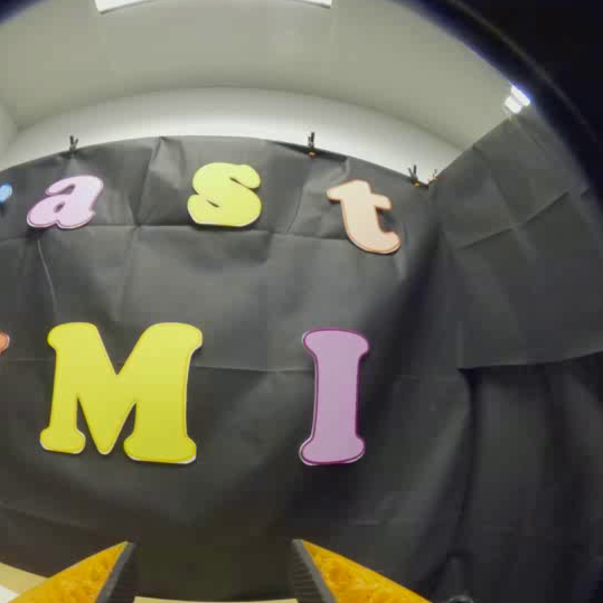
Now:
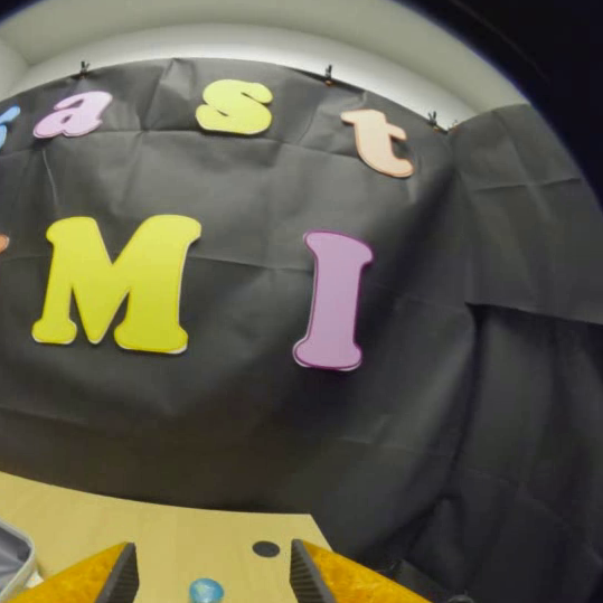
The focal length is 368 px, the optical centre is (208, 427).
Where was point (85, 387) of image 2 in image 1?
[96, 495]
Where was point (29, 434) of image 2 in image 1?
[42, 535]
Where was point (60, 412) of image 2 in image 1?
[72, 514]
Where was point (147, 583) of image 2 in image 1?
out of view
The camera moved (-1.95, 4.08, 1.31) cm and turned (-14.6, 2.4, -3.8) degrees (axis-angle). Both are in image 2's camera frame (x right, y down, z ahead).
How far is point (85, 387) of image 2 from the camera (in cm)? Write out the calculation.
Same point in image 1: (96, 495)
Lens distortion: too large to triangulate
Depth ≈ 72.4 cm
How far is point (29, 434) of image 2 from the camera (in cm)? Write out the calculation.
Same point in image 1: (42, 535)
Lens distortion: too large to triangulate
Depth ≈ 74.8 cm
